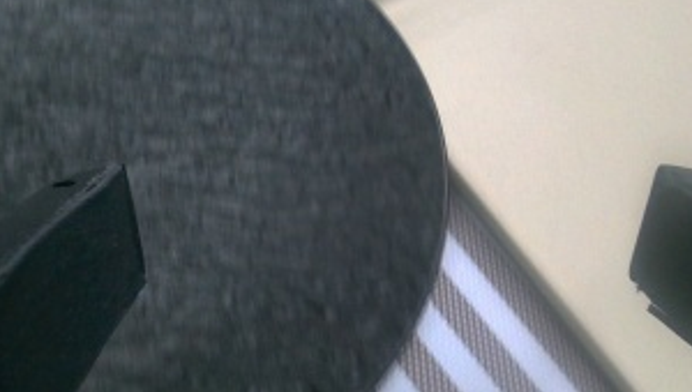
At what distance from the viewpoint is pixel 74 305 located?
7.0cm

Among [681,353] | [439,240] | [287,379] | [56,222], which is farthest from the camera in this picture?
[681,353]

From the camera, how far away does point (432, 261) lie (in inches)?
6.00

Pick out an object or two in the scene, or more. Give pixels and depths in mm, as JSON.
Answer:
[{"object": "dark grey round felt mat", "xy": [213, 183], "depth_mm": 165}]

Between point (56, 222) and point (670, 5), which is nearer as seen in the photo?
point (56, 222)

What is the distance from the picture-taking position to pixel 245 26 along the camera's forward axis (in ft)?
0.61

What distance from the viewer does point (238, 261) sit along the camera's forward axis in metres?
0.15

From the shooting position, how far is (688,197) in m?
0.08

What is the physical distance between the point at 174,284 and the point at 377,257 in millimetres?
62

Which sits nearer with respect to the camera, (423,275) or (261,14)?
(423,275)

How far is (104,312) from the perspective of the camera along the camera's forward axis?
77 mm

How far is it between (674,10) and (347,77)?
17.8 centimetres

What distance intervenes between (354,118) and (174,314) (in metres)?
0.09

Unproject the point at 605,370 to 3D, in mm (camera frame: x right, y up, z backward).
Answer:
(90, -60, -168)

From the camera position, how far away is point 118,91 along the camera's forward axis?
0.566 feet

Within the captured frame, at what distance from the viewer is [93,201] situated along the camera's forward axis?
0.242ft

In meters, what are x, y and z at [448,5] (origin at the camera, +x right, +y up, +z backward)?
(0.045, 0.083, -0.224)

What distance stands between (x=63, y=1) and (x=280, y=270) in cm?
12.4
